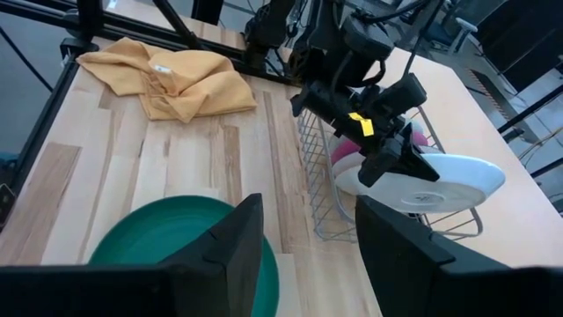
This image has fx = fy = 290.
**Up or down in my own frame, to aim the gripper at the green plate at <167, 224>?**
Down.

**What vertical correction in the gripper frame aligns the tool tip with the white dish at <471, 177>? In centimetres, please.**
10 centimetres down.

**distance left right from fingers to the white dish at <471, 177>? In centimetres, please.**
24 centimetres right.

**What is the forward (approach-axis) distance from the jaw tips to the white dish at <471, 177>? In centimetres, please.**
26 centimetres.

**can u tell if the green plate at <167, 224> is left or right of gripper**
Left.

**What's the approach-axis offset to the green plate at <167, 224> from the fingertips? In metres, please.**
0.28 metres.

